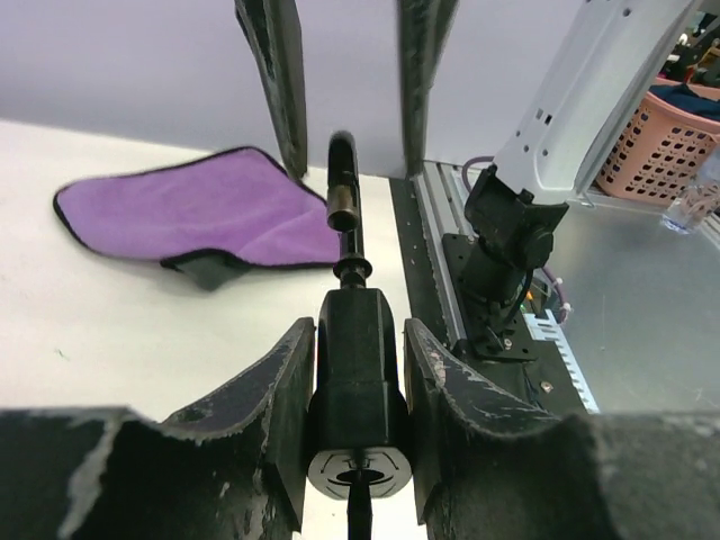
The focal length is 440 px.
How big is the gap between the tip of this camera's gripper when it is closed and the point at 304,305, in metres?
0.305

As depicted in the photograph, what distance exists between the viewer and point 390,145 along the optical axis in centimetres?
72.2

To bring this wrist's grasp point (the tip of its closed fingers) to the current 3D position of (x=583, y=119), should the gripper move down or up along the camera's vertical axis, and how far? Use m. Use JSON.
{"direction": "up", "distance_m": 0.139}

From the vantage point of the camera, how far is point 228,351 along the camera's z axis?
0.388 m

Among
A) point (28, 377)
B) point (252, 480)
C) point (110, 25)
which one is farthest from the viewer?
point (110, 25)

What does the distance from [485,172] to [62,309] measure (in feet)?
1.339

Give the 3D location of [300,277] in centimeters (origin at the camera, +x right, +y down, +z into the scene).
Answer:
(-7.1, 0.9, 47.6)

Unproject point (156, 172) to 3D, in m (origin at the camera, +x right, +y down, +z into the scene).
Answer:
(-0.267, -0.123, 0.554)

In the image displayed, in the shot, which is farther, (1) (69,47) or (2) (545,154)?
(1) (69,47)

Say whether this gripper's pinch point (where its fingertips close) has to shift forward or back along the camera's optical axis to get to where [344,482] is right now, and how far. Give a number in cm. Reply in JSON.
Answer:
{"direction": "back", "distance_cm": 3.5}

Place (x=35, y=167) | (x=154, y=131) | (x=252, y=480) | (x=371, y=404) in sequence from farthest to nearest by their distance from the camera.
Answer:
(x=154, y=131), (x=35, y=167), (x=371, y=404), (x=252, y=480)

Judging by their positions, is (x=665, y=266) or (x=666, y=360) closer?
(x=666, y=360)

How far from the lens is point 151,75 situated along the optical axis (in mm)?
627

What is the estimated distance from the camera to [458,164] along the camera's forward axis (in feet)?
2.485

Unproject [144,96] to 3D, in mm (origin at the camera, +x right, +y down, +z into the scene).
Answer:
(-329, -257, 644)

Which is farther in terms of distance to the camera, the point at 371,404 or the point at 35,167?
the point at 35,167

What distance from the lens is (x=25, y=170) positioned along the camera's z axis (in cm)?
51.6

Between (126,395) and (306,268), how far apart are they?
0.706ft

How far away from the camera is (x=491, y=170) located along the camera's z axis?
42.1cm

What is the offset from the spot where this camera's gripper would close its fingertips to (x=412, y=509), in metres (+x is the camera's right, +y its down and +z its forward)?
(0.036, 0.157, 0.171)

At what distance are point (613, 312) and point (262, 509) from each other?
0.562 m

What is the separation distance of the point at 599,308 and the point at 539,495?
0.557 meters

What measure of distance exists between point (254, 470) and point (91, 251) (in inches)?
18.08

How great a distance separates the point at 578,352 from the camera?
0.471m

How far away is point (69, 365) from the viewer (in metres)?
0.348

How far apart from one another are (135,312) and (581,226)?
621 mm

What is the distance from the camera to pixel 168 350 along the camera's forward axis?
1.237 ft
